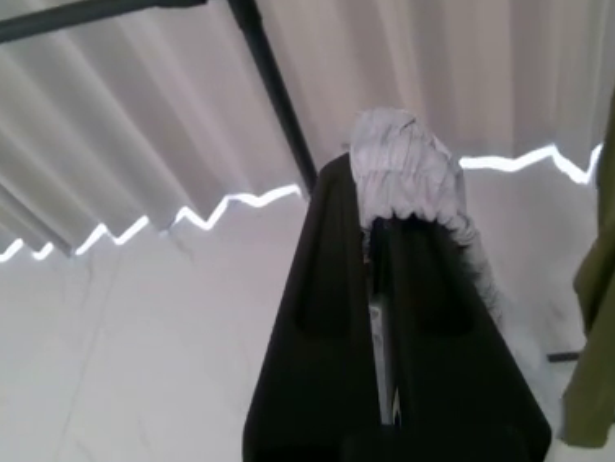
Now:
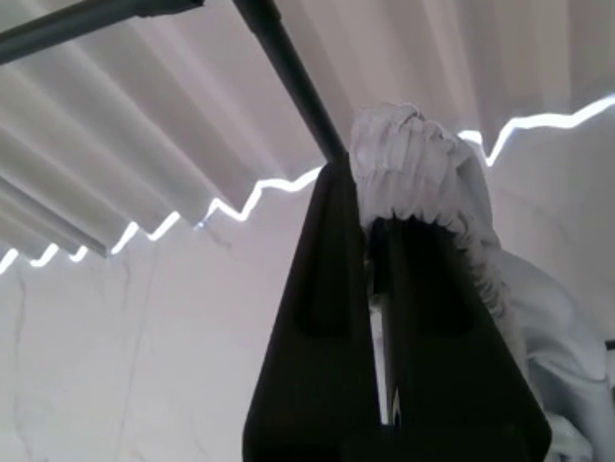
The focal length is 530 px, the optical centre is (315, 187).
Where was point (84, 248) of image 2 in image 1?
[49, 246]
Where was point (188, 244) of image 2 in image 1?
[152, 249]
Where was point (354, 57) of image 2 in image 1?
[324, 86]
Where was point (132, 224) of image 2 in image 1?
[101, 226]
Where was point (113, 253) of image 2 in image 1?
[77, 254]
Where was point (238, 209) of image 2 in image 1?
[205, 219]
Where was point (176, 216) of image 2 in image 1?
[145, 221]
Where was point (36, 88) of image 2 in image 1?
[27, 79]
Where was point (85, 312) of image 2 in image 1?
[43, 307]
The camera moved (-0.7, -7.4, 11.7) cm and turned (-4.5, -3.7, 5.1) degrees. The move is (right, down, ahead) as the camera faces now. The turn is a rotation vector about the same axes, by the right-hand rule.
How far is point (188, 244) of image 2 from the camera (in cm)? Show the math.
Same point in image 1: (152, 249)
Lens distortion: small
Corrected for the turn = (152, 249) rotated by (4.5, 3.7, -5.1) degrees = (194, 219)
Parallax in y = 219 - 244 = -25 px
Pixels from centre = 219 - 187 = 32 px
Depth = (focal length * move down - pixels from centre * move ahead) / parallax = (530 * (-7.4) - 32 * 11.7) / (-25) = (-3922 - 374.4) / (-25) = -4296.4 / (-25) = 171.9 cm
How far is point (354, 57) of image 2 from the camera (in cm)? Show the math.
Same point in image 1: (324, 86)
Lens distortion: small
Corrected for the turn = (324, 86) rotated by (4.5, 3.7, -5.1) degrees = (348, 40)
Parallax in y = 40 - 57 = -17 px
Pixels from centre = 40 - 187 = -147 px
Depth = (focal length * move down - pixels from centre * move ahead) / parallax = (530 * (-7.4) - (-147) * 11.7) / (-17) = (-3922 - (-1719.9)) / (-17) = -2202.1 / (-17) = 129.5 cm
